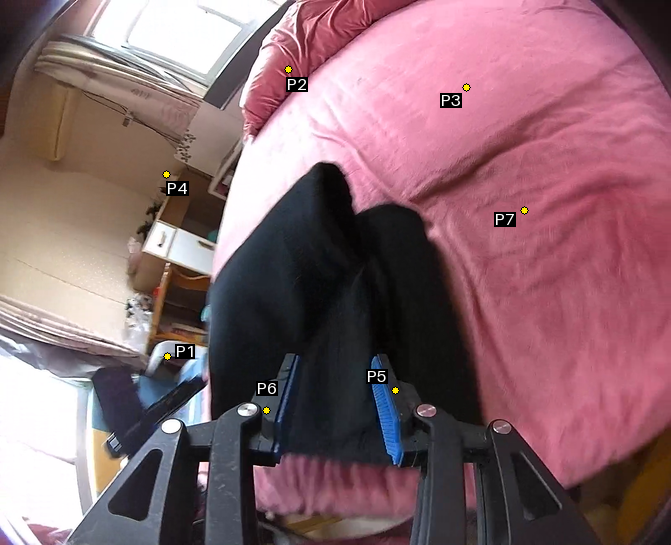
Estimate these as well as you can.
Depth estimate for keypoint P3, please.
approx. 7.9 in

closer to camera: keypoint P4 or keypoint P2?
keypoint P2

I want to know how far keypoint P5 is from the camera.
approx. 3.6 in

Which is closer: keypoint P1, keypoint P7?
keypoint P7

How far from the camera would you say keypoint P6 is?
approx. 3.2 in

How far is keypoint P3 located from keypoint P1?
approx. 48.0 in

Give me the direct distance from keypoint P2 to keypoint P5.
approx. 47.0 in

